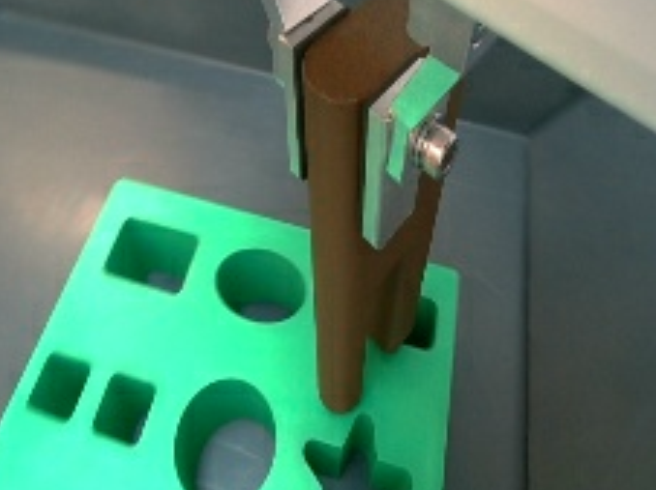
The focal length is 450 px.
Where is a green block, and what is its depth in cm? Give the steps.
Position in the image: (155, 343)
Edges: (5, 411), (442, 447)
Size in the image = sqrt((442 - 5)^2 + (447 - 411)^2) = 438 px
Actual size: about 23.2 cm
Depth = focal length * actual size / size in the image = 450 * 23.2 / 438 = 23.8 cm
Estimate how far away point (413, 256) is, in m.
0.192
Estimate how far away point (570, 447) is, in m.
0.259
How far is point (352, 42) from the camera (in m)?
0.123
